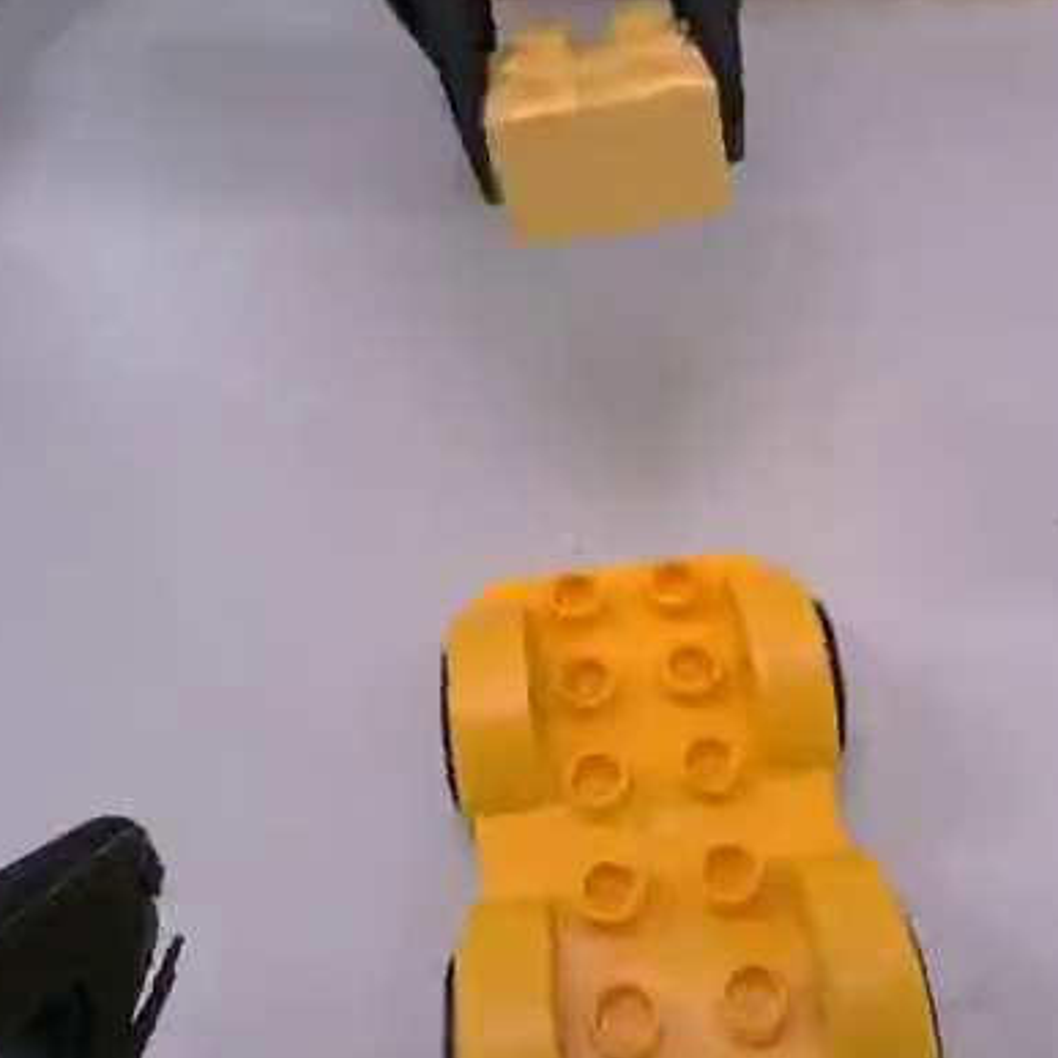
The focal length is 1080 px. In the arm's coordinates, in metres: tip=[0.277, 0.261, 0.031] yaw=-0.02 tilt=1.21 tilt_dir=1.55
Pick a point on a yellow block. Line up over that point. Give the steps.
Yellow block: at (608, 146)
Going straight down, the gripper lands at: (666, 1037)
Gap right in the picture ≈ -0.008 m
Gap up in the picture ≈ 0.094 m
Picture right, in the arm's axes = (cos(yaw), sin(yaw)) = (cos(-0.02), sin(-0.02)) = (1.000, -0.020)
Picture up, in the arm's axes = (-sin(yaw), cos(yaw)) = (0.020, 1.000)
Move = gap right × picture right + gap up × picture up = -0.008 × (1.000, -0.020) + 0.094 × (0.020, 1.000) = (-0.006, 0.094) m
Goal = tip + move = (0.277, 0.261) + (-0.006, 0.094) = (0.271, 0.355) m
Length of the move = √((-0.006)² + 0.094²) = 0.094 m
Lined up before moving (within 0.02 m)? 0.094 ≥ 0.02, so no
